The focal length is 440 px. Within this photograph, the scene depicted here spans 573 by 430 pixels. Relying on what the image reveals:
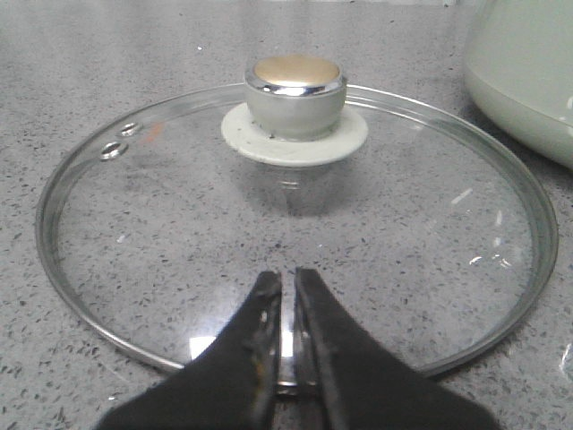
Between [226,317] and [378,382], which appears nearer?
[378,382]

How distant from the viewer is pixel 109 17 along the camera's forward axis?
1.676 ft

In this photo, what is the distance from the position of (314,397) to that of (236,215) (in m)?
0.142

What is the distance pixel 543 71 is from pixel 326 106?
0.386 feet

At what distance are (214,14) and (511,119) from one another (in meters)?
0.393

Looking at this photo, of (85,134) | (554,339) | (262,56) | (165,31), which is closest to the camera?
(554,339)

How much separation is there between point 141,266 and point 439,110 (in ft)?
0.736

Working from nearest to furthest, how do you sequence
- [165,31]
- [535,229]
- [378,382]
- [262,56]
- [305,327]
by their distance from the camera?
[378,382] → [305,327] → [535,229] → [262,56] → [165,31]

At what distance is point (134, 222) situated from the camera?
8.18 inches

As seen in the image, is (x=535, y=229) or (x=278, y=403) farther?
(x=535, y=229)

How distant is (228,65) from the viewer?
0.389 meters

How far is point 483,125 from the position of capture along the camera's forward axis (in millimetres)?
295

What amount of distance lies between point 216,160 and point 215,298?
0.104 m

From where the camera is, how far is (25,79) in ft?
1.158

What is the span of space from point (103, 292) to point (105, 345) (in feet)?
0.083

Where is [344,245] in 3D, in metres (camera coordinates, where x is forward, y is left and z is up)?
(0.197, -0.026, -0.021)

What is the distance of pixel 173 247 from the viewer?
0.194m

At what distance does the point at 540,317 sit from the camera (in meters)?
0.167

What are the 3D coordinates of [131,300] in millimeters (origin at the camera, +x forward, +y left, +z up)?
(169, 59, -39)

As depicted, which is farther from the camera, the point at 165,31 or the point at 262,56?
the point at 165,31

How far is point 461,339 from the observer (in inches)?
6.22

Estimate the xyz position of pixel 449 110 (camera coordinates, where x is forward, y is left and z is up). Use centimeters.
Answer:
(31.6, -11.6, 6.2)

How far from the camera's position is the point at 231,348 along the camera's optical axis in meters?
0.074
